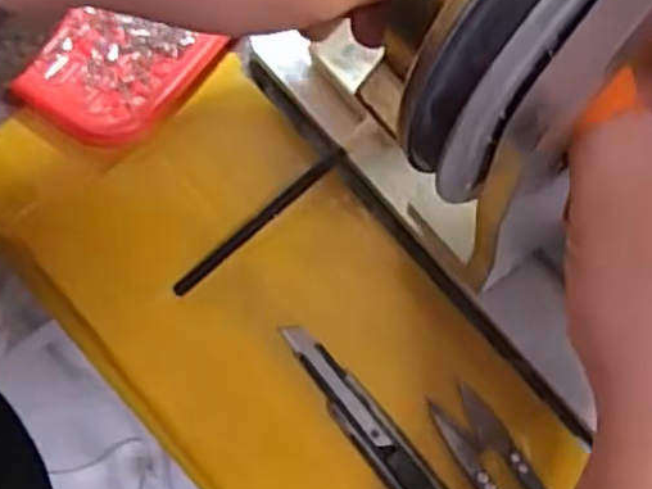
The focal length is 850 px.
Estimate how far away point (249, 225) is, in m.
0.346
